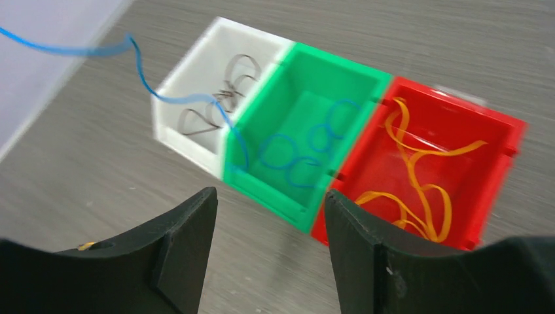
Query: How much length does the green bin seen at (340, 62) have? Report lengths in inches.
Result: 7.2 inches.
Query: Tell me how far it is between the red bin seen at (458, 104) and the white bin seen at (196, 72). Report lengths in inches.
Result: 12.0 inches.
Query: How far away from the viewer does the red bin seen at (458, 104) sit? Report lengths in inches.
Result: 10.2 inches.
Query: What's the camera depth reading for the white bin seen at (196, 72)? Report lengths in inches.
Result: 14.7 inches.
